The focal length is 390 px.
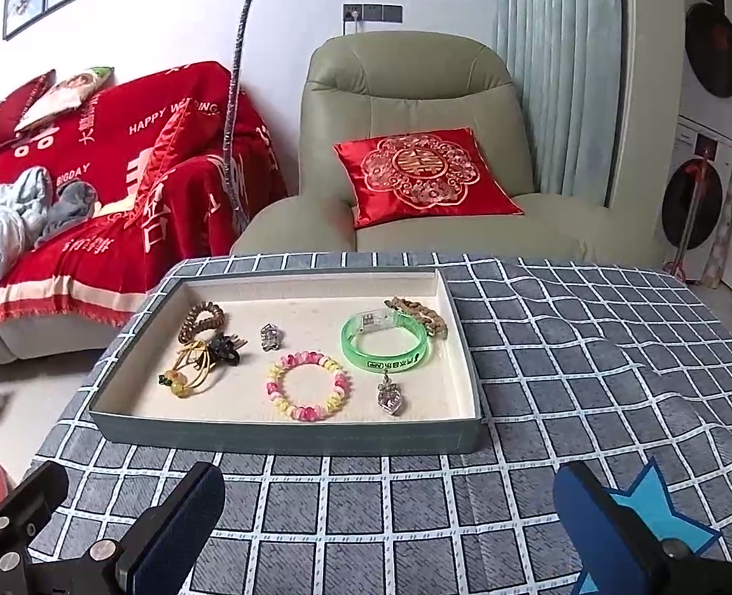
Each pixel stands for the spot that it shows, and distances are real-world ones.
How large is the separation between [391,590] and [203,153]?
3.892 feet

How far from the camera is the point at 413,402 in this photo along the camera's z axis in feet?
0.94

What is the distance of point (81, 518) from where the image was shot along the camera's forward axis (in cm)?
19.3

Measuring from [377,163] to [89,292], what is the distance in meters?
0.88

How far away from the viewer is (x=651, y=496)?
0.629 feet

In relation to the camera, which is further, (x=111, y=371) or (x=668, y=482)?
(x=111, y=371)

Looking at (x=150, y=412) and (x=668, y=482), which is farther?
(x=150, y=412)

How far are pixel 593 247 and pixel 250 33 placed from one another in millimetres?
1596

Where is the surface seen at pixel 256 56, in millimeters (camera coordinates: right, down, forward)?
(-484, -1075, 1441)

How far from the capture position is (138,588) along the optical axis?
0.169 ft

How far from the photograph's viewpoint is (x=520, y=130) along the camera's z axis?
123.0 cm

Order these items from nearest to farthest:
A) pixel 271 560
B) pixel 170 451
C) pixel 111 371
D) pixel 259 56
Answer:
pixel 271 560, pixel 170 451, pixel 111 371, pixel 259 56

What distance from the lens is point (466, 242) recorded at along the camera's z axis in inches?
31.06

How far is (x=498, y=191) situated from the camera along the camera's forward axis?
97.1cm

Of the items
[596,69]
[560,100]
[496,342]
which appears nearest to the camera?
[496,342]

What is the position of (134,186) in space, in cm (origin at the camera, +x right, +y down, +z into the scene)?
(-90.8, -46.6, 131.2)

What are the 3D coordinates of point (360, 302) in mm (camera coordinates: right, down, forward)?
(-6, 5, 412)

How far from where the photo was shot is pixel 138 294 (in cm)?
91.8

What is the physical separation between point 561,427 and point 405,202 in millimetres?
739

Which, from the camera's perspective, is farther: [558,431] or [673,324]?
[673,324]

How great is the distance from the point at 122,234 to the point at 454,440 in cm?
107.5

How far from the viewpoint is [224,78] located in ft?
4.38

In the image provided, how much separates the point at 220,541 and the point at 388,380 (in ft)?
0.56
